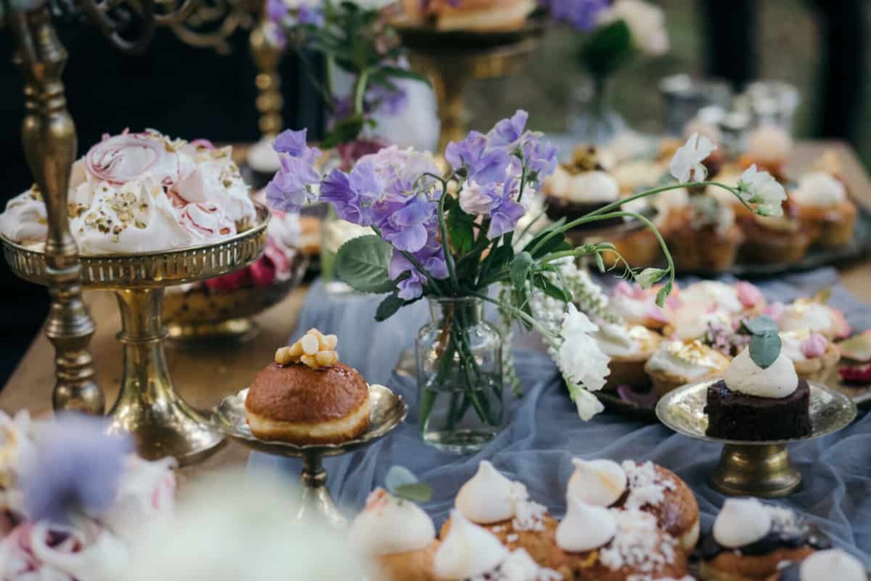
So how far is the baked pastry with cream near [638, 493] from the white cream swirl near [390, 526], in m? 0.172 meters.
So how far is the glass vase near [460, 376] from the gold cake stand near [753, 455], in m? 0.232 meters.
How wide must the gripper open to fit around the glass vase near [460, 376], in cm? 6.5 centimeters.
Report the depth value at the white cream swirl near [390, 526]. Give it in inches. 44.4 inches.
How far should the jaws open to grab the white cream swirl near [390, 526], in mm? 54 millimeters.
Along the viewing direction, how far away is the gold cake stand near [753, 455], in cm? 129.8 centimeters.
